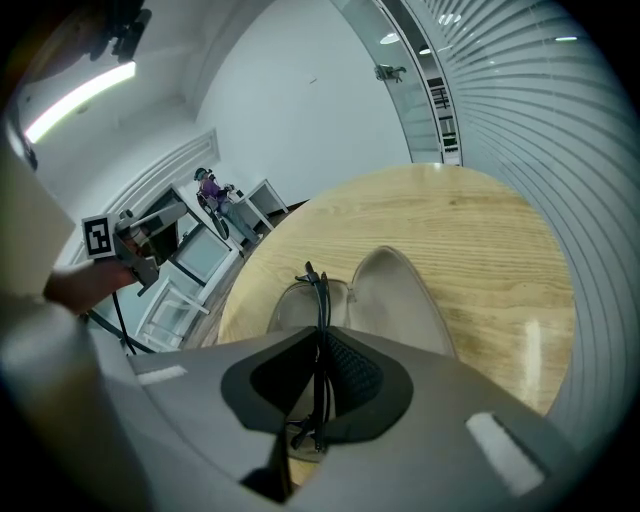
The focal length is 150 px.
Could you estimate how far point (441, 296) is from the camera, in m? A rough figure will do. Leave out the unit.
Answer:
0.12
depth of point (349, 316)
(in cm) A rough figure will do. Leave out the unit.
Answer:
16
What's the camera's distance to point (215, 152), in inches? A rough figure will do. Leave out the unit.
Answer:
88
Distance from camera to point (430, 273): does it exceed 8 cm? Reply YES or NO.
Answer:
YES
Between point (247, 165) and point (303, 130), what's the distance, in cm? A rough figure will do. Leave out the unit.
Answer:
133
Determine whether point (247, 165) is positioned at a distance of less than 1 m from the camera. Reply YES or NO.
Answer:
NO
